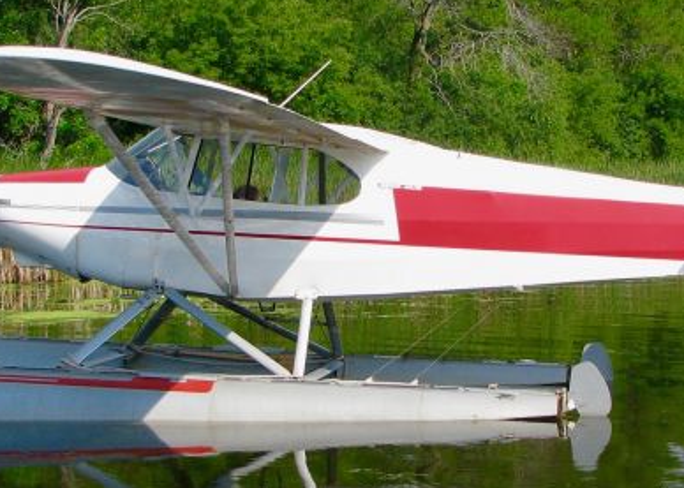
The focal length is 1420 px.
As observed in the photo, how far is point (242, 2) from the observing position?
31698 millimetres

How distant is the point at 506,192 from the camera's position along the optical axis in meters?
10.3

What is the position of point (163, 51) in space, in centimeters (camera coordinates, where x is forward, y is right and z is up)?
(3213, -403, 433)

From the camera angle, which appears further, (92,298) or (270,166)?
(92,298)

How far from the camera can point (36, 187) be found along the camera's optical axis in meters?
11.1

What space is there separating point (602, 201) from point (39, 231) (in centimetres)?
430

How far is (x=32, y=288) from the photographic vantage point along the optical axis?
64.4 feet

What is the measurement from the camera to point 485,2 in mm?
38360

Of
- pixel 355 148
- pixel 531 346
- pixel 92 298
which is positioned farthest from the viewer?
pixel 92 298

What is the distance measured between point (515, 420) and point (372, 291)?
55.5 inches

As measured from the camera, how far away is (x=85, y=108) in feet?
32.6

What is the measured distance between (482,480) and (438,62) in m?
31.7

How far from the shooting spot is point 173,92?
9253 millimetres

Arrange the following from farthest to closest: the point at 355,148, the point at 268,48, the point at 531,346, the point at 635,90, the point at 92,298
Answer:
1. the point at 635,90
2. the point at 268,48
3. the point at 92,298
4. the point at 531,346
5. the point at 355,148

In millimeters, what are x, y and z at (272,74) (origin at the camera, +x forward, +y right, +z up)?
(31593, -1545, 3761)

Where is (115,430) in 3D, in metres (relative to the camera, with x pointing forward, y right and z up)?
(9.89, -1.57, -1.30)

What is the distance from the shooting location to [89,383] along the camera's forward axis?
10.2 meters

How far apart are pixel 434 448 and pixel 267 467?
122 cm

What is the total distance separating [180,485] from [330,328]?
11.0ft

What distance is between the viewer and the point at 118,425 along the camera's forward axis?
1004 centimetres

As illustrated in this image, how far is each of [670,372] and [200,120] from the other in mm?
4848

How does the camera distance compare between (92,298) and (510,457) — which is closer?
(510,457)

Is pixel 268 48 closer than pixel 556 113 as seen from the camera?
Yes
